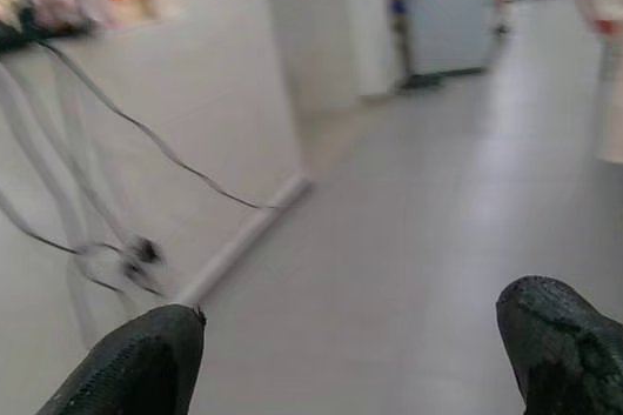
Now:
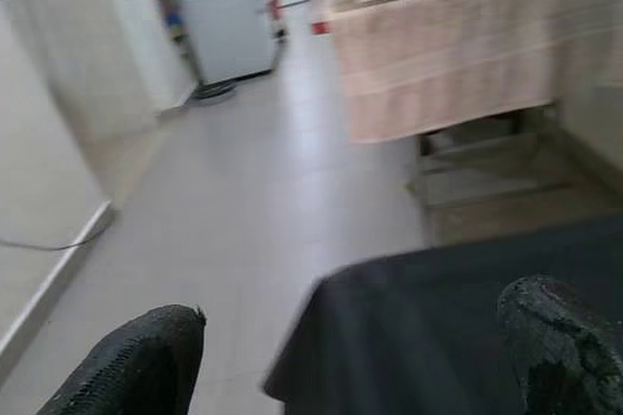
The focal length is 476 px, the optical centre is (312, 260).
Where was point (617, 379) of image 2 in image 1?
on the gripper
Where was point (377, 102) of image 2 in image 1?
out of view
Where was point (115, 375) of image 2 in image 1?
on the gripper
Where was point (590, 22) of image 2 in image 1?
out of view
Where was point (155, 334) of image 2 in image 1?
on the gripper
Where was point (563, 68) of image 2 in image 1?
out of view
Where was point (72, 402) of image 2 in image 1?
on the gripper
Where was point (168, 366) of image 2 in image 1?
on the gripper
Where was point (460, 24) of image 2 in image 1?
out of view
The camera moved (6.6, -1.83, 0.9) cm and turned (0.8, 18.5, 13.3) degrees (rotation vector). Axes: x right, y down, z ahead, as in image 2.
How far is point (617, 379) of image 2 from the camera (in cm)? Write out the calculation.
In image 1: it moves with the camera, so can't triangulate
Depth ≈ 6.5 cm
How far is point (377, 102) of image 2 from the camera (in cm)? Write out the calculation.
In image 1: out of view, so can't triangulate
Depth ≈ 78.9 cm
